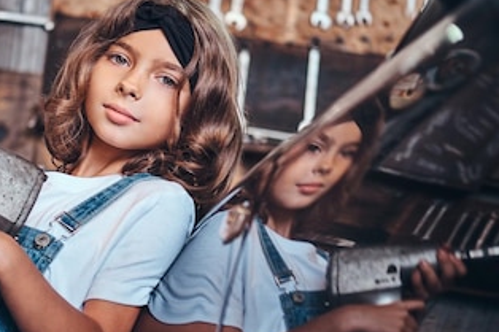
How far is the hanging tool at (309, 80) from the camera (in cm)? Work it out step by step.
Edges: (316, 40), (305, 126)
Actual span across the view ≈ 33.4 cm
Span in pixels = √((316 − 305)² + (126 − 40)²) = 87 px
Focal length ≈ 960 px
Distance = focal length × actual span / span in pixels = 960 × 33.4 / 87 = 368.6 cm
